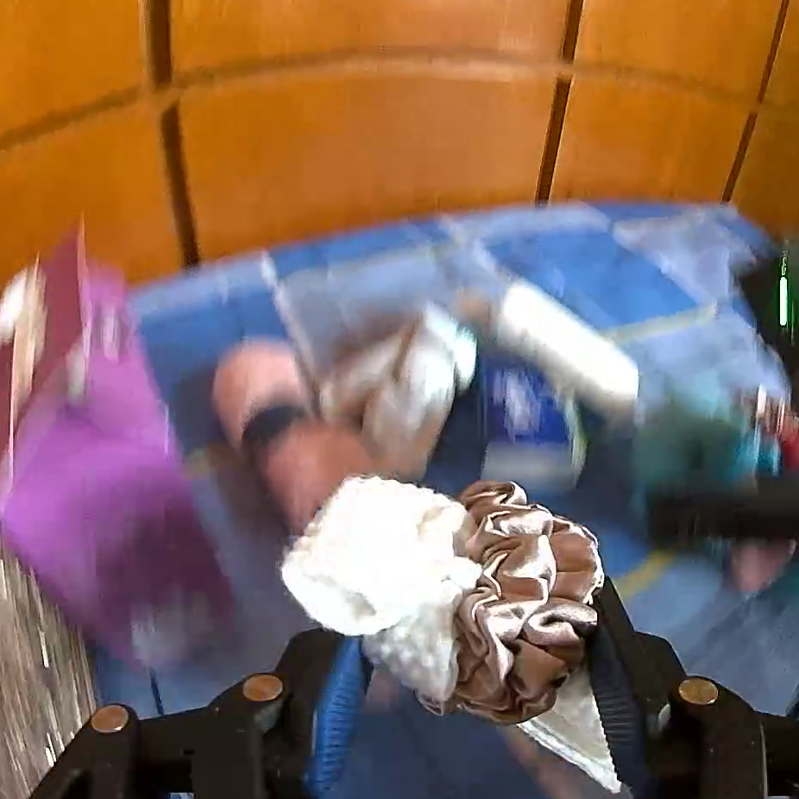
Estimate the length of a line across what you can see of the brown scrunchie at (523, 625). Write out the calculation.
Real span ≈ 2.7 cm
Edge pixels: (461, 599), (595, 610)
Apparent span = sqrt((595 - 461)^2 + (610 - 599)^2) = 134 px
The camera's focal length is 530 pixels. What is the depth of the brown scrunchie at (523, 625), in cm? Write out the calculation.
Distance = focal length * real span / apparent span = 530 * 2.7 / 134 = 10.7 cm
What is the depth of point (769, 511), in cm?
14.0
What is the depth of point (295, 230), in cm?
43.0
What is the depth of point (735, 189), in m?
0.706
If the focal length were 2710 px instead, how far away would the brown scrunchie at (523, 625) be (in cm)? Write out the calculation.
Distance = focal length * real span / apparent span = 2710 * 2.7 / 134 = 54.6 cm
